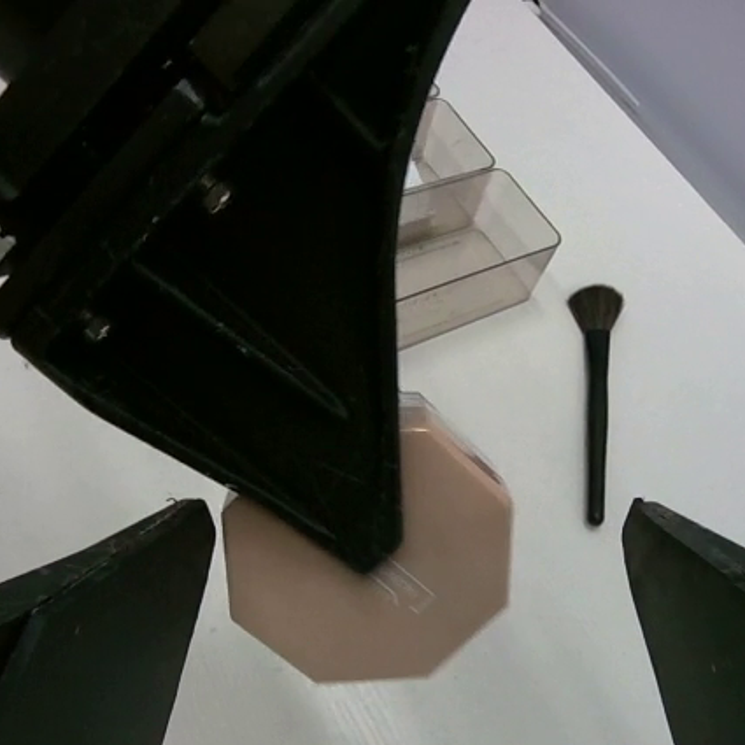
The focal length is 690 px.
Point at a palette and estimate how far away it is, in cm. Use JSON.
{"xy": [437, 588], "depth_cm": 15.6}
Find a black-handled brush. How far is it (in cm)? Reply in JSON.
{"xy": [595, 412], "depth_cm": 46.2}
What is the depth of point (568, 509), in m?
0.433
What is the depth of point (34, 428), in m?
0.386
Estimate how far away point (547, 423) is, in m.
0.462
